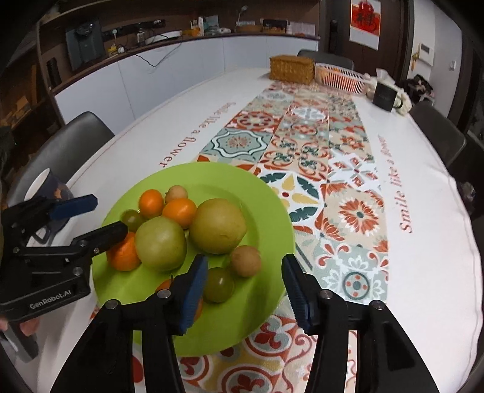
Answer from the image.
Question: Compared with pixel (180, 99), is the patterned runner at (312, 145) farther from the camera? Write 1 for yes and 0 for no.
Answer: 0

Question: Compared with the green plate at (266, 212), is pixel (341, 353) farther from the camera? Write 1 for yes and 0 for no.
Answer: 0

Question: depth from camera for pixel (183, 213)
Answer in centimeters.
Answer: About 17.5 cm

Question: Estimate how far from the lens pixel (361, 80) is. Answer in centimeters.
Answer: About 47.5 cm

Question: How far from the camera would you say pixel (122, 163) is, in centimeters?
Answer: About 29.1 cm

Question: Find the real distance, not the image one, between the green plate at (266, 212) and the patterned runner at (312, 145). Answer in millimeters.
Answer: About 177 mm

